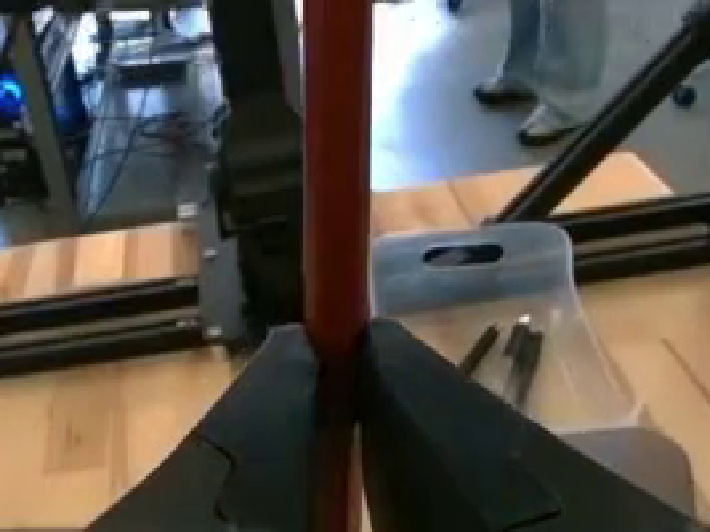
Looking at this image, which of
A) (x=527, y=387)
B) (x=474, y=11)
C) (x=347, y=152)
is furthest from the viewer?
(x=474, y=11)

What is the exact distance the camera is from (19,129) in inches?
87.99

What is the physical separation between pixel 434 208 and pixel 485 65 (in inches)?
96.01

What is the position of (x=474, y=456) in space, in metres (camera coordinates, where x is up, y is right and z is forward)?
(-0.015, 0.009, 0.072)

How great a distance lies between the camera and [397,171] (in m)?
2.50

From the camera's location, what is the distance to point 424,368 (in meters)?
0.09

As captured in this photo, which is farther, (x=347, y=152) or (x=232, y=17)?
(x=232, y=17)

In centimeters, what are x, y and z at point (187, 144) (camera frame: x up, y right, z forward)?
(35.2, -48.9, 245.6)

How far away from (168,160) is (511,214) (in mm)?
1870

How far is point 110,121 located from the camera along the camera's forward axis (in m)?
2.61

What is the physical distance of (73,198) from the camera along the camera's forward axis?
2.10 meters

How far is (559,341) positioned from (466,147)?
202.3cm

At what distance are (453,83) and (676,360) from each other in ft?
8.15

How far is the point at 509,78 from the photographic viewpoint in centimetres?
272.7

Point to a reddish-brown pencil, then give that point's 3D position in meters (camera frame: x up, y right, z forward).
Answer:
(331, 41), at (0.023, -0.003, 0.087)

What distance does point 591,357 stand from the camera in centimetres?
60.4

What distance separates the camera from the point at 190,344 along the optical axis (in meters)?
0.66

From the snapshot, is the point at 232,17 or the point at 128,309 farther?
the point at 128,309
